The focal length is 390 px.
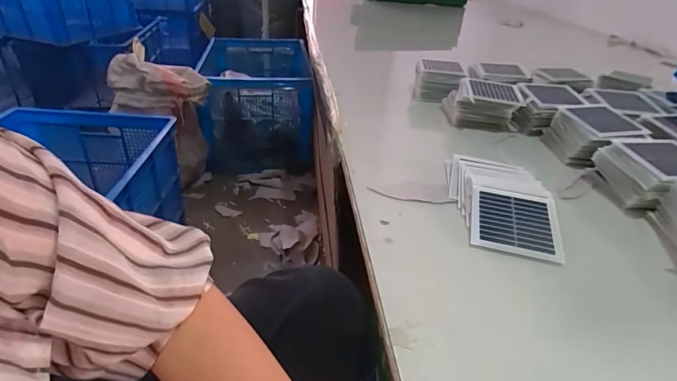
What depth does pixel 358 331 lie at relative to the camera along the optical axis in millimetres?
399

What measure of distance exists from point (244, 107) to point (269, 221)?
589mm

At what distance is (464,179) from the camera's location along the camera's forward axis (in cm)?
52.1

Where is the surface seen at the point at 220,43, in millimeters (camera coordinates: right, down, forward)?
(-741, -921, 2361)

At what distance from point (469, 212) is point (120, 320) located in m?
0.387

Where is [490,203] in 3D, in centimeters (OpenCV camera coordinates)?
(18.6, 1.5, 48.2)

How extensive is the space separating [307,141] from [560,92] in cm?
134.1

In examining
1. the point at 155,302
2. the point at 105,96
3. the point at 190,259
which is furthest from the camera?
the point at 105,96

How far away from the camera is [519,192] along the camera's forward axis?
490 mm

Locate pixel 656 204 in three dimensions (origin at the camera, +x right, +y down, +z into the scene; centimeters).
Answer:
(39.9, 1.7, 50.0)

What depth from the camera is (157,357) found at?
0.267 m

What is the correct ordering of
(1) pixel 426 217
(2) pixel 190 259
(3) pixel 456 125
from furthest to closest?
(3) pixel 456 125 → (1) pixel 426 217 → (2) pixel 190 259

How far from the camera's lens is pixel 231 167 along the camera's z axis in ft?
6.502

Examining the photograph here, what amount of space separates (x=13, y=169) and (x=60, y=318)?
8.7cm

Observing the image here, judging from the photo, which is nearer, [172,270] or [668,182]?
[172,270]

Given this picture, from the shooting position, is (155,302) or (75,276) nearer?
(75,276)

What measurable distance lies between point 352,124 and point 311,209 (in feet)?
2.525

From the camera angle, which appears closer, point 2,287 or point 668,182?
point 2,287

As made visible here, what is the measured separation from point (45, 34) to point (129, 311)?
228.3cm

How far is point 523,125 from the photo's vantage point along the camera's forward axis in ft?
2.343

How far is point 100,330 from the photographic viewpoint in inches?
9.09

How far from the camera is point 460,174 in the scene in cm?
53.1

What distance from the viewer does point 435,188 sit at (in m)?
0.531
